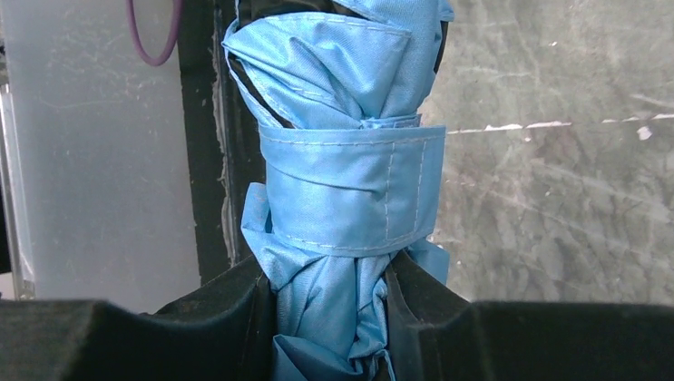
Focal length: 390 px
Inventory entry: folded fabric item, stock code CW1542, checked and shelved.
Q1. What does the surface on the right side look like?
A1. It is a grey, marbled surface with a pale, chipped line running across it.

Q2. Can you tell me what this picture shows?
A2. A folded bundle of light blue fabric with black edging, wrapped by a stitched band of the same material, is held between dark gripper fingers above a grey marbled surface, with a translucent plastic container to the left.

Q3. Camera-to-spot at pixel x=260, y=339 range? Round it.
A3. 0.08 m

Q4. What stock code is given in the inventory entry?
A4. CW1542

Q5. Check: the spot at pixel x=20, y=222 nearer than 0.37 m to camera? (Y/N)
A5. N

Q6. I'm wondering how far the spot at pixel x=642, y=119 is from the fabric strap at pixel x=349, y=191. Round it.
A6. 0.21 m

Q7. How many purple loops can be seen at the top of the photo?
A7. There is one purple loop, partly in view.

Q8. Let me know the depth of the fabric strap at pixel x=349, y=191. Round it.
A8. 0.09 m

